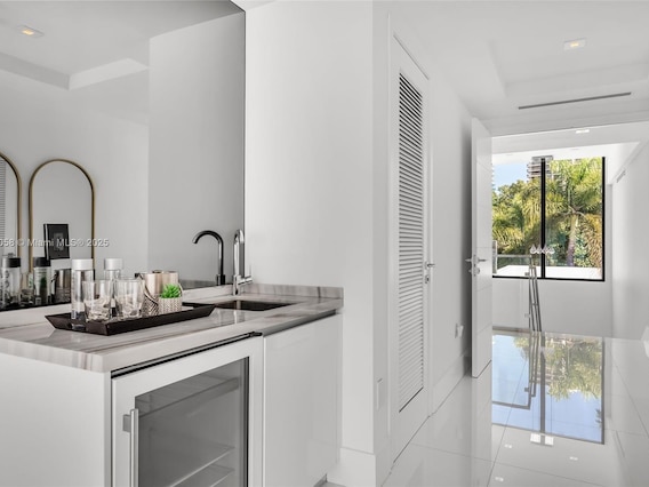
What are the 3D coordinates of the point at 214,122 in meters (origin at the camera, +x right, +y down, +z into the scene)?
(-0.55, -0.61, 2.34)

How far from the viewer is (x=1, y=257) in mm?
1464

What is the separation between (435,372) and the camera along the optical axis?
3.23 metres

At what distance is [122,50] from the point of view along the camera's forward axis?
1834 millimetres

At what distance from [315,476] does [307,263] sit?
0.94 m

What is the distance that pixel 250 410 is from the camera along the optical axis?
62.8 inches

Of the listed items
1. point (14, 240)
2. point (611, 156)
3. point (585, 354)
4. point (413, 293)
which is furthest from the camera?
point (611, 156)

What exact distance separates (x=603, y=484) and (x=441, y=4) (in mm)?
2550

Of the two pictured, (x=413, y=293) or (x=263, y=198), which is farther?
(x=413, y=293)

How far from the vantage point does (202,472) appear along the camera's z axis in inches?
57.1

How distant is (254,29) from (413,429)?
2.41 meters

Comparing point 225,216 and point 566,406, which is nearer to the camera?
point 225,216

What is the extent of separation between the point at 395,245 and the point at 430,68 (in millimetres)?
1458

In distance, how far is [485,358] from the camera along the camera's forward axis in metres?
4.19

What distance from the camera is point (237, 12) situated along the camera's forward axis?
2457mm

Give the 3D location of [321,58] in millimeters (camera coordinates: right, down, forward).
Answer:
(-13, -891, 2248)

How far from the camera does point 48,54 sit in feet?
5.26

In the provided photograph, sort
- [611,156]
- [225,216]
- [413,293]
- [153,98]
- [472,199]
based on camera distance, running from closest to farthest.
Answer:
1. [153,98]
2. [225,216]
3. [413,293]
4. [472,199]
5. [611,156]

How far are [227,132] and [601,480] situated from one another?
8.25 feet

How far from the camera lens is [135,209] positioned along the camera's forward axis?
74.0 inches

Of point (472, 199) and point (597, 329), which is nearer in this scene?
point (472, 199)

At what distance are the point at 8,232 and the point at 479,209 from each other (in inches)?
136

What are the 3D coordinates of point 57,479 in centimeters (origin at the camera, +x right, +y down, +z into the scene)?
(-67, 60, 118)
